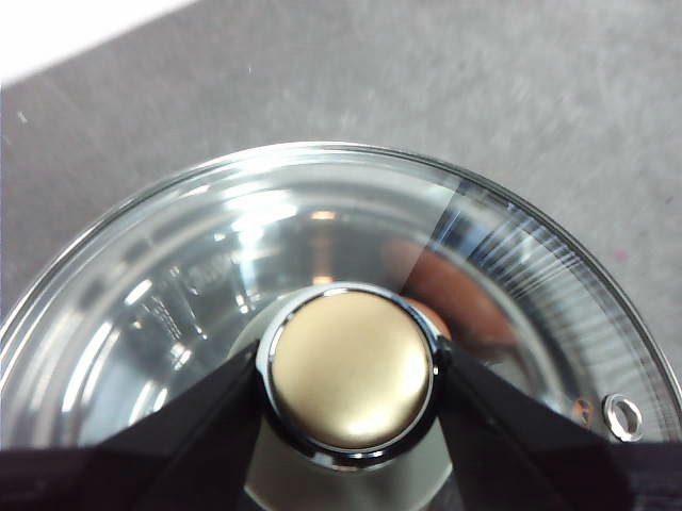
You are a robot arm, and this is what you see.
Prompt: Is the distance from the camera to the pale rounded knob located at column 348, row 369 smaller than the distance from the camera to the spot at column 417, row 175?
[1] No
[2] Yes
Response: 2

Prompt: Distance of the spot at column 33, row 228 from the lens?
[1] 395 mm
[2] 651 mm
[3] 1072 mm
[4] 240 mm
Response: 1

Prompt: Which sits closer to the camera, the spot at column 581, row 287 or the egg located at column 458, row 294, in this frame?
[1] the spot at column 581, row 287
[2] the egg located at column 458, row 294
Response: 1

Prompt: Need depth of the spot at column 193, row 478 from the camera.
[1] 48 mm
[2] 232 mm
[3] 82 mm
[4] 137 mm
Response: 3

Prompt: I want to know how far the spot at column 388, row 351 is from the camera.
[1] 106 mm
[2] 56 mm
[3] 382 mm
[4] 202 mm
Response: 1

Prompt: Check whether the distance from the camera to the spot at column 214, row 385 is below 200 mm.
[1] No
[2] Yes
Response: 2

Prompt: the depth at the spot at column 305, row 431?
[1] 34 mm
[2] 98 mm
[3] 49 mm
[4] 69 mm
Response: 2

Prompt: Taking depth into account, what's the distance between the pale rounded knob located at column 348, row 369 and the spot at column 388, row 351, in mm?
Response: 10 mm.

